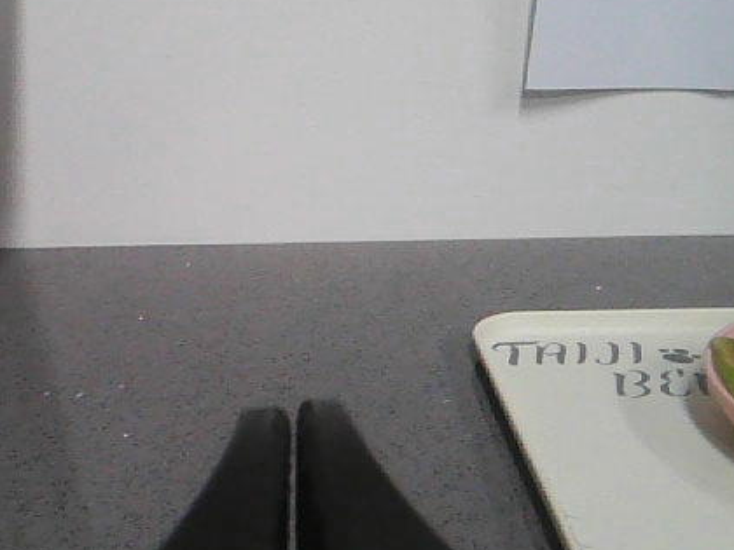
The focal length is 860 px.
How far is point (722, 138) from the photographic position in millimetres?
703

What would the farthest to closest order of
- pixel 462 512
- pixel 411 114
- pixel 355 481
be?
1. pixel 411 114
2. pixel 462 512
3. pixel 355 481

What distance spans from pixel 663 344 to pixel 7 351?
1.230 feet

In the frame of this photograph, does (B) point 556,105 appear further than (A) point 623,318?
Yes

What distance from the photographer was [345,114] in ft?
2.195

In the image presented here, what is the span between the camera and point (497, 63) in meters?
0.667

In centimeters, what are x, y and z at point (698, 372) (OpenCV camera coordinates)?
(17.3, 5.1, 48.1)

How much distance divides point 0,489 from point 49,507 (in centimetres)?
2.7

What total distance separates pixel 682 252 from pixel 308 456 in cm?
64.2

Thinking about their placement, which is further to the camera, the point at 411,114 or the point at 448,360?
the point at 411,114

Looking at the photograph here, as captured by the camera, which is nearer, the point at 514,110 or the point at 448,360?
the point at 448,360

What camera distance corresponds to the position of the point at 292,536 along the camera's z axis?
119mm

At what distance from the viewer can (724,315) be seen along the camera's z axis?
544 millimetres

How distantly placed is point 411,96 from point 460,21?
0.214ft

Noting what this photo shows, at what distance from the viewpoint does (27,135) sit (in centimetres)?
64.9

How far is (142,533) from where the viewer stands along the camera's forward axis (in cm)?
33.3

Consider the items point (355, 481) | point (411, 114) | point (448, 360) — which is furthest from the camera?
point (411, 114)

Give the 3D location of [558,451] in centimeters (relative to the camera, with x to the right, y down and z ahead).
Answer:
(8.4, 7.8, 40.1)

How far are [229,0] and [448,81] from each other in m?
0.176

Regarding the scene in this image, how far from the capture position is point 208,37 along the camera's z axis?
0.640m

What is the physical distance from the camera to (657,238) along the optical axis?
726 mm

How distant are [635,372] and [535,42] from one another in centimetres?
28.5

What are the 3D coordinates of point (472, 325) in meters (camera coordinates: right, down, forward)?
(0.064, 0.031, 0.543)
